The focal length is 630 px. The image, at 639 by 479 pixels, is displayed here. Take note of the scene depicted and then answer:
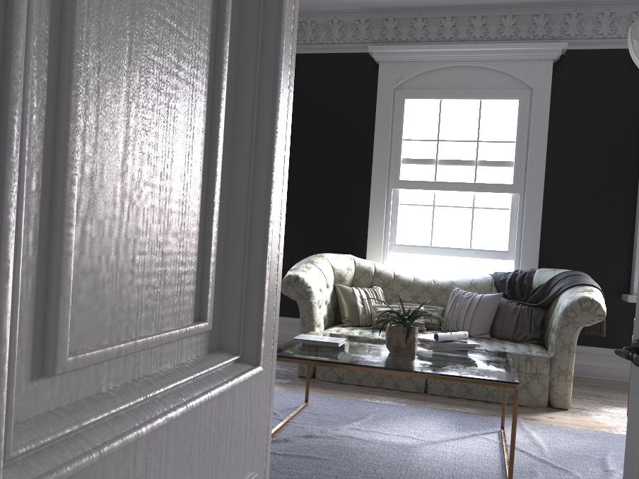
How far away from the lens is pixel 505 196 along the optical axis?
6852 mm

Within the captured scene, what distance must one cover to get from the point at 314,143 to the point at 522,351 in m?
3.47

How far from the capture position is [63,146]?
1.68 ft

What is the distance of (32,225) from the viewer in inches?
19.4

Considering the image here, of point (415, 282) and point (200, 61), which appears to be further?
point (415, 282)

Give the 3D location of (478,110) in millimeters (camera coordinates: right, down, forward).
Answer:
(1736, -1403, 6889)

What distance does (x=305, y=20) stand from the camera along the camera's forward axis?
7391 mm

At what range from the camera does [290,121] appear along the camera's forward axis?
101 cm

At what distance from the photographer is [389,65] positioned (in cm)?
708

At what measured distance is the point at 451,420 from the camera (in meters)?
4.56

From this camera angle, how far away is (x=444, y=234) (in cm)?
700

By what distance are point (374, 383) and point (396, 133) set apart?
9.70 ft

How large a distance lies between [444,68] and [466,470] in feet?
15.6

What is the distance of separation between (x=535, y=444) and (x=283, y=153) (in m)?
3.76

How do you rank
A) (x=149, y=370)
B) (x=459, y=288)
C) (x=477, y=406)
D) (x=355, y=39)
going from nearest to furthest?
(x=149, y=370)
(x=477, y=406)
(x=459, y=288)
(x=355, y=39)

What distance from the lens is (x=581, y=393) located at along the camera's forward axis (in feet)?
19.0

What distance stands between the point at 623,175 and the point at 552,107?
1.02 meters

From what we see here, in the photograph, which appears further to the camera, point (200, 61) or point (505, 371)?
point (505, 371)

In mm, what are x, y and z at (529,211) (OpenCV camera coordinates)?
(2230, -295, 6683)

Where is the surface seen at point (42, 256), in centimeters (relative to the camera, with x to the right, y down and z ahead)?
(-22, 1, 51)

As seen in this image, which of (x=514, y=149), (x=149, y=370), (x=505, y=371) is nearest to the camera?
(x=149, y=370)

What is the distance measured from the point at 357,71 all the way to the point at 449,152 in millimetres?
1450

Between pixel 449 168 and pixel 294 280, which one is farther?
pixel 449 168
